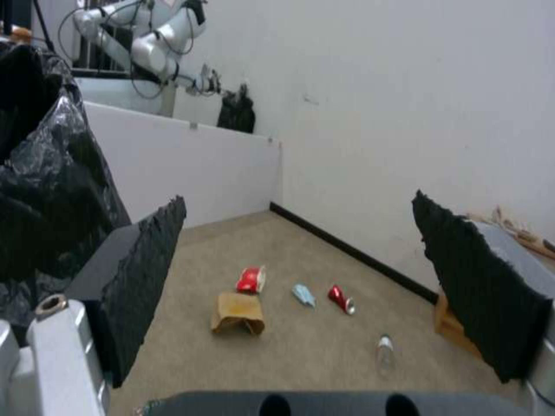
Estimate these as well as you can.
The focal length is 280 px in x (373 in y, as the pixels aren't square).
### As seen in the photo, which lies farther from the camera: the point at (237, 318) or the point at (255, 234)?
That would be the point at (255, 234).

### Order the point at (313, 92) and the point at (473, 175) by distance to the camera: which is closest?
The point at (473, 175) is closest.

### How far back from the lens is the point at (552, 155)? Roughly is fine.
1.3m from the camera.

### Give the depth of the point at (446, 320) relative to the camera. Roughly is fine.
I'd estimate 1.3m.

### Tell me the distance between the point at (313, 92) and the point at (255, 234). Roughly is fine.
It comes to 0.9m.

